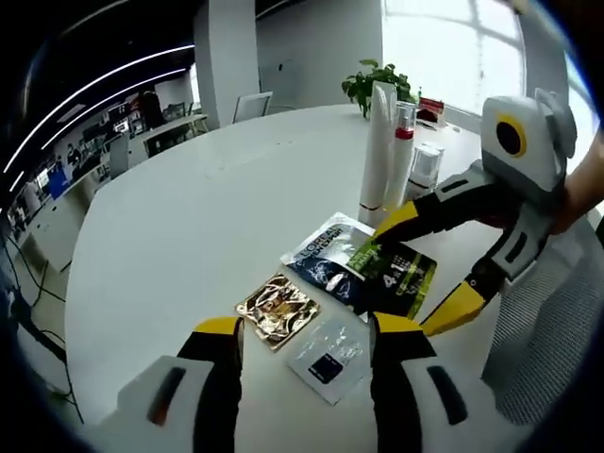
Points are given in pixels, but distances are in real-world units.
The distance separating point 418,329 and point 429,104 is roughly 173 centimetres.
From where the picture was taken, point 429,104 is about 114 centimetres away.
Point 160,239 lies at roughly 27 centimetres from the camera.
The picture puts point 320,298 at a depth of 19 centimetres.
